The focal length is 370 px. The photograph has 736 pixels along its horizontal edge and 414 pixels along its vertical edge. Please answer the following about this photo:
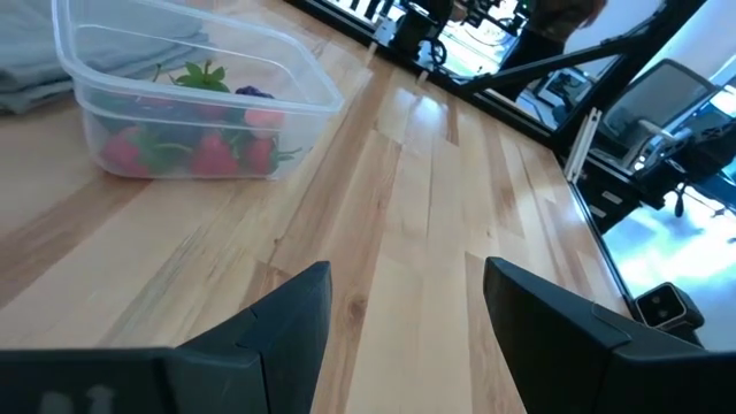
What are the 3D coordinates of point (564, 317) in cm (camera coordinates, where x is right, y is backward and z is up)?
(3.5, -6.8, -2.0)

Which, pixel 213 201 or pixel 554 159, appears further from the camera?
pixel 554 159

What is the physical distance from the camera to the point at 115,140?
219mm

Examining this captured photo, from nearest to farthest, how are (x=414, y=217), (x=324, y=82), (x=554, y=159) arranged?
(x=324, y=82) → (x=414, y=217) → (x=554, y=159)

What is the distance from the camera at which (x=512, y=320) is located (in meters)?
0.09

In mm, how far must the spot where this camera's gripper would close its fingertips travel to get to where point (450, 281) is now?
233

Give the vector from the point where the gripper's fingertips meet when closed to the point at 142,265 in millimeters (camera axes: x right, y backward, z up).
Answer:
(-145, -108, -13)

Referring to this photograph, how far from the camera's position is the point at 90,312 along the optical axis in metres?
0.19

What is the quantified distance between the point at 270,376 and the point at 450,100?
2.244ft

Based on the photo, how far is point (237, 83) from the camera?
0.35 m

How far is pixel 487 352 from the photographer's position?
29.0 cm

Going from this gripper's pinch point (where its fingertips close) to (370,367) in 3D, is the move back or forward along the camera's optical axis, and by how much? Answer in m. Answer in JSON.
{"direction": "forward", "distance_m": 0.128}

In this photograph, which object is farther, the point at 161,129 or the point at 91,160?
the point at 91,160

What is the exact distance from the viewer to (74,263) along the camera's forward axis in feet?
0.66

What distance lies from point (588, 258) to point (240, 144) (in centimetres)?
45.3

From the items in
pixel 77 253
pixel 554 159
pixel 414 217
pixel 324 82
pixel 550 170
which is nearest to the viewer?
pixel 77 253

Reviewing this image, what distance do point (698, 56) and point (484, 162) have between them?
11.221 feet

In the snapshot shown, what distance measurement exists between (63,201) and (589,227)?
620 mm

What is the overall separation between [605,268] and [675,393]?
522 millimetres

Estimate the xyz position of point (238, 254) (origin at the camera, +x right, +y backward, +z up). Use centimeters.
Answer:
(-9.0, -25.2, -3.0)

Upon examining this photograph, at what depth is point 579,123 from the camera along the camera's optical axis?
71.7 centimetres

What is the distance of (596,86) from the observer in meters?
0.68

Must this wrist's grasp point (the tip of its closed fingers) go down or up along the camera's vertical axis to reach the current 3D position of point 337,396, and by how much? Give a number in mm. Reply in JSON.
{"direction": "down", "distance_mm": 88}

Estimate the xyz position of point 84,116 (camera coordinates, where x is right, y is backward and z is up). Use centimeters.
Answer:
(-16.1, -20.6, 5.3)

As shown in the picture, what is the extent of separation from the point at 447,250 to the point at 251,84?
9.64 inches

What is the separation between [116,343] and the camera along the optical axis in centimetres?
18.4
